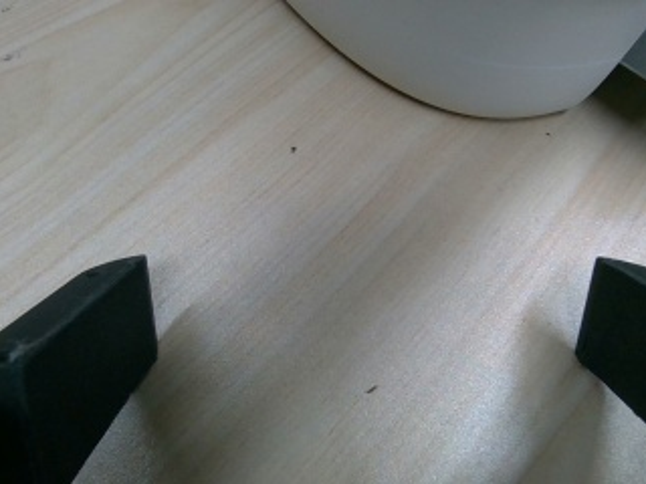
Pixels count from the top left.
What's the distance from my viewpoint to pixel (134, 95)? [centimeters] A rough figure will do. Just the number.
13
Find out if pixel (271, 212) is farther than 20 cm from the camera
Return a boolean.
false
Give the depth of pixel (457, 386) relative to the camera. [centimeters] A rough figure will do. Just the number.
9
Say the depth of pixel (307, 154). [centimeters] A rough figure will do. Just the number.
12
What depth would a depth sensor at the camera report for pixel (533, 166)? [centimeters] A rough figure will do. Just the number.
12
